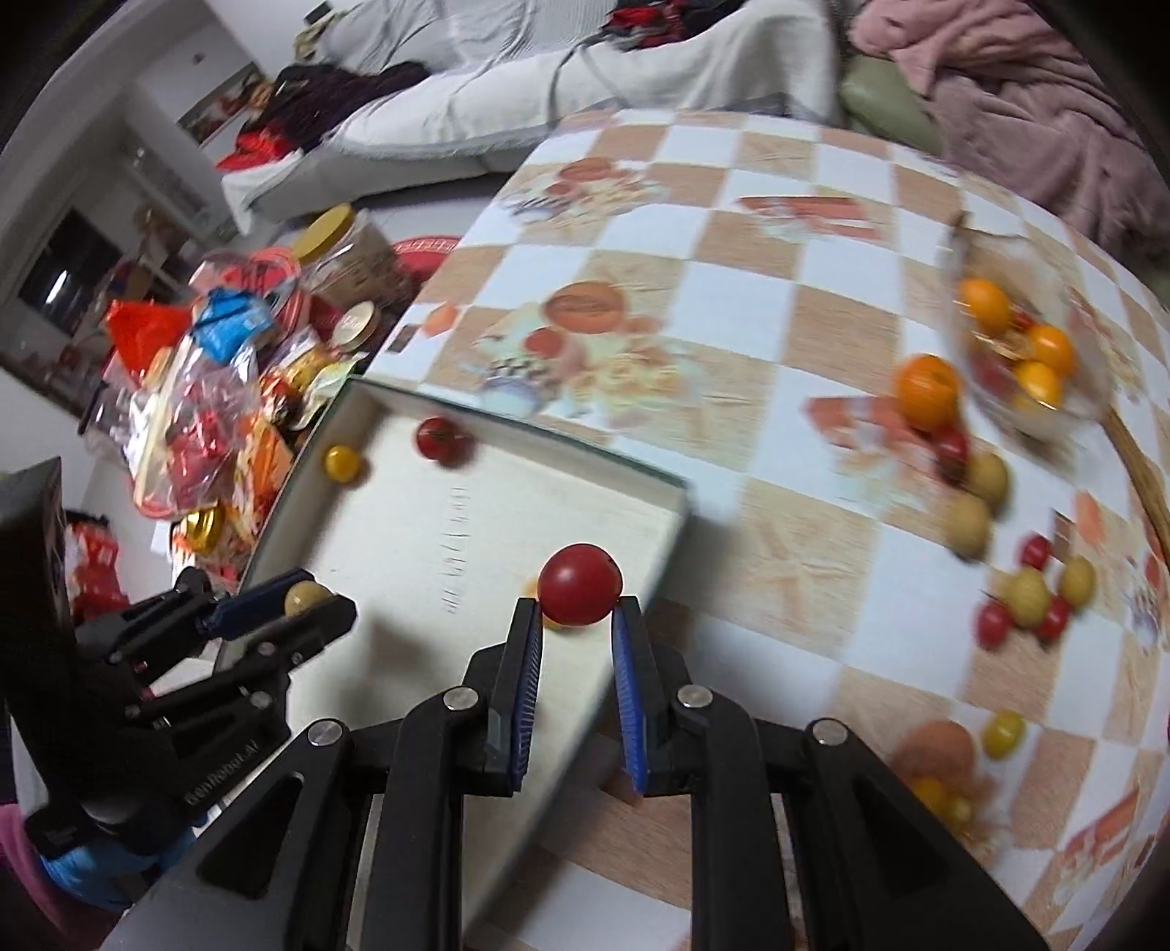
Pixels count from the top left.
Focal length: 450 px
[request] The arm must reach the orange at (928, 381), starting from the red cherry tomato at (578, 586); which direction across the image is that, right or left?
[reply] right
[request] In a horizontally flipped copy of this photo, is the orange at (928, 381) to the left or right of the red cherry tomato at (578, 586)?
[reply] left
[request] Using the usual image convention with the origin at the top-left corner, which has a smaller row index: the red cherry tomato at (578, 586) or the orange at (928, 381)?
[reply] the orange
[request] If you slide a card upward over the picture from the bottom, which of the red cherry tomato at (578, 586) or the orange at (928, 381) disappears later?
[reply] the orange
